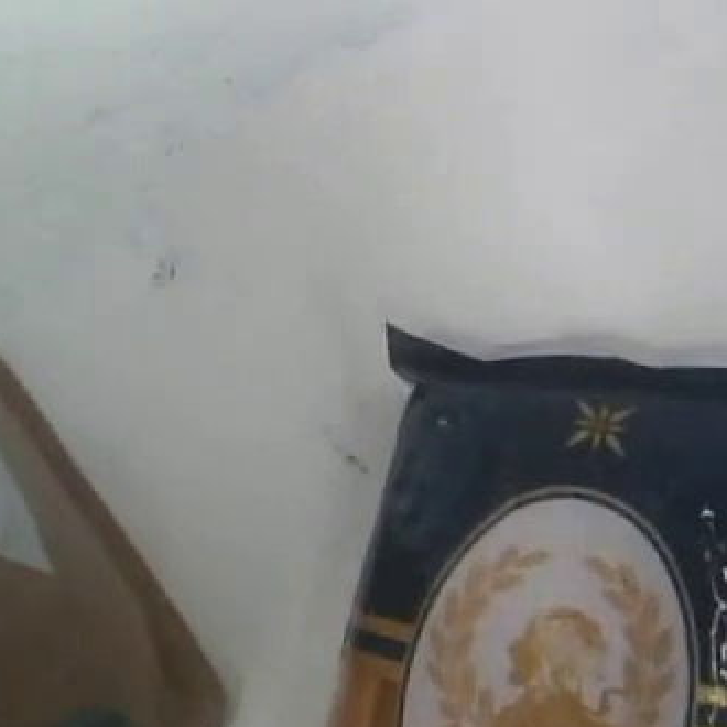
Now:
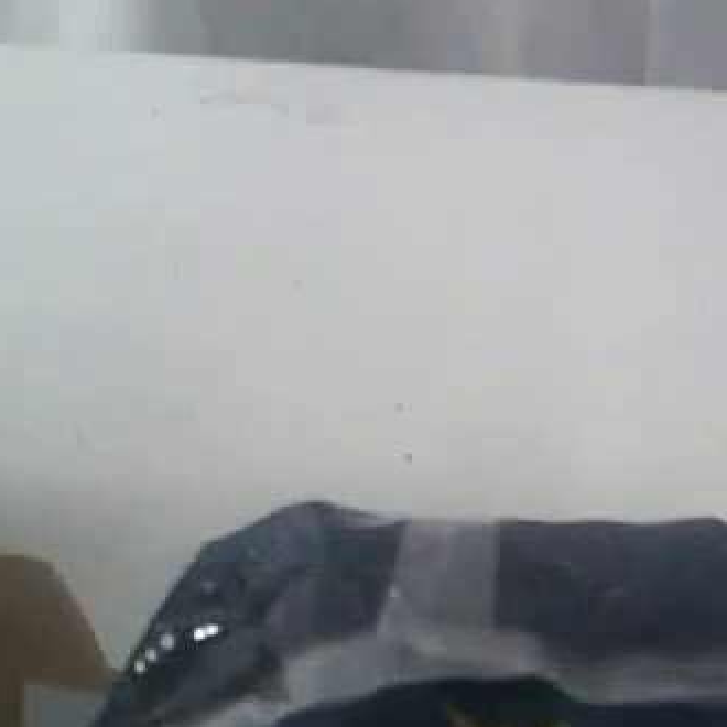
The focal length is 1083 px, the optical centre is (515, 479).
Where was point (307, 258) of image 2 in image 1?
out of view
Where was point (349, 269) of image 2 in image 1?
out of view
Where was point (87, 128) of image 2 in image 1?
out of view
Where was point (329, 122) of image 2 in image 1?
out of view
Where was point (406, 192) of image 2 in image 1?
out of view
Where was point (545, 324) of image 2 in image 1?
out of view
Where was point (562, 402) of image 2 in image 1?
out of view
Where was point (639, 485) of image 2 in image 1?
out of view
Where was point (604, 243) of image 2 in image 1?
out of view
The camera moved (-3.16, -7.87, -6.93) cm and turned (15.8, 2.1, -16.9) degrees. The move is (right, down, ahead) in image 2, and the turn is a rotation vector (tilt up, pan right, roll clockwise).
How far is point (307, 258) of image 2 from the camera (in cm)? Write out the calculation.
Same point in image 1: out of view, so can't triangulate
Estimated depth ≈ 46.0 cm
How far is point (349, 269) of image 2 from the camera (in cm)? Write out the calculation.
Same point in image 1: out of view, so can't triangulate
Estimated depth ≈ 45.7 cm
